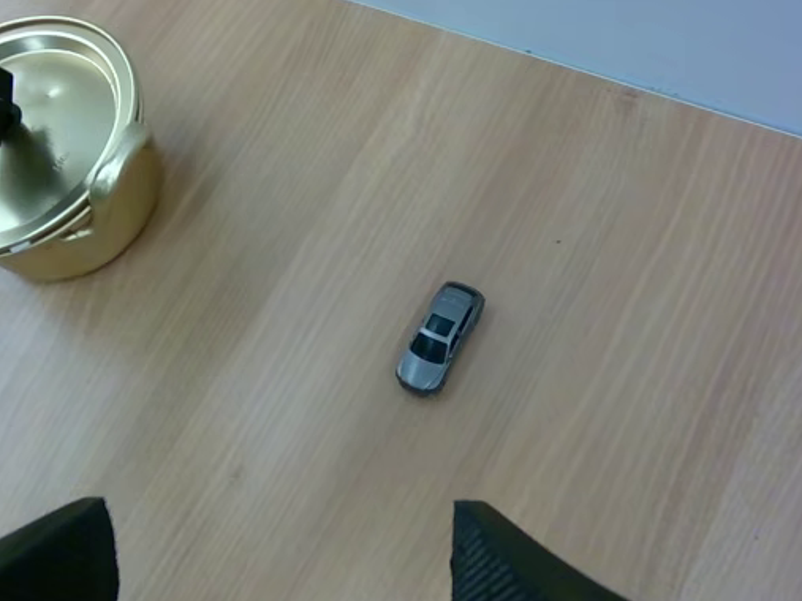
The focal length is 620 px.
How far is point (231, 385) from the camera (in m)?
0.360
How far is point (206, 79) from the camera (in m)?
0.437
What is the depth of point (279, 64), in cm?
43.1
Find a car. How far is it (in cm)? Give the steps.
Location: (451, 318)
Edges: (411, 391), (468, 286)
Size in pixels = √((468 − 411)² + (391 − 286)²) = 119 px
Physical size ≈ 6.6 cm
Distance from the camera = focal length × physical size ÷ size in pixels = 620 × 6.6 ÷ 119 = 34.4 cm
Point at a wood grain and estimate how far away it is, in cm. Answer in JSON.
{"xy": [649, 399], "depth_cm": 31.9}
